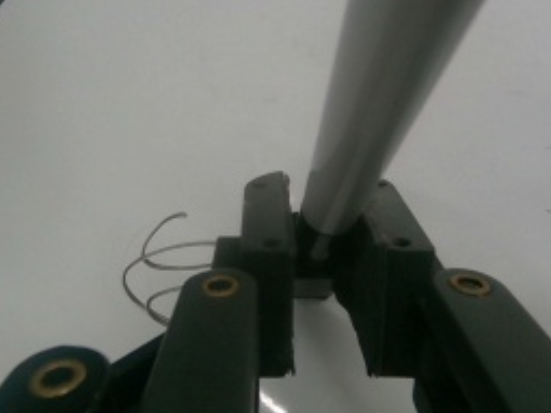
Prompt: distance the spot at pixel (193, 9) and the spot at pixel (119, 100)
(Unit: meters) No need to be exact.
Response: 0.04m

Prompt: Estimate how far from the lens the spot at pixel (22, 44) is. (Unit: meters) No need to be exact.
Response: 0.20m

Prompt: Give the pixel coordinates of the thin scribble. Write n/a for anything that's not in the picture.
Response: (169, 269)

